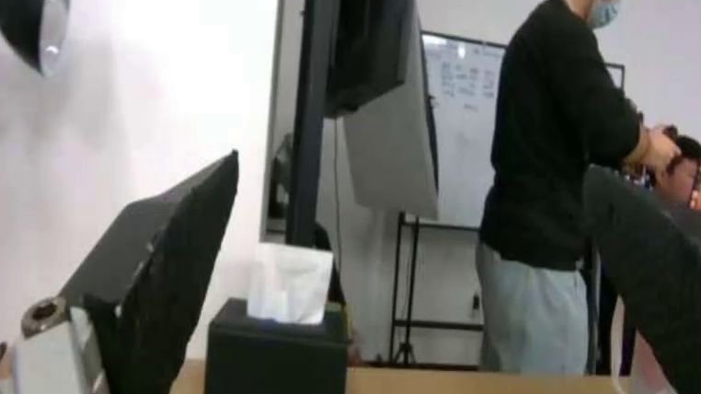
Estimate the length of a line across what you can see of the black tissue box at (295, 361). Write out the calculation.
Actual size ≈ 19.4 cm
Opposite edges: (207, 353), (347, 366)
Size in pixels = √((347 − 207)² + (366 − 353)²) = 141 px
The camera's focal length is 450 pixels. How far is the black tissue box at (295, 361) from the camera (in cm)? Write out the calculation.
Depth = focal length × actual size ÷ size in pixels = 450 × 19.4 ÷ 141 = 61.9 cm
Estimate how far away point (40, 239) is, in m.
0.714
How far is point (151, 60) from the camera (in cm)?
74.4
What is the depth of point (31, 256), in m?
0.711
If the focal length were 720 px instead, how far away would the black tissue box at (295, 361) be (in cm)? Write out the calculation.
Depth = focal length × actual size ÷ size in pixels = 720 × 19.4 ÷ 141 = 99.1 cm
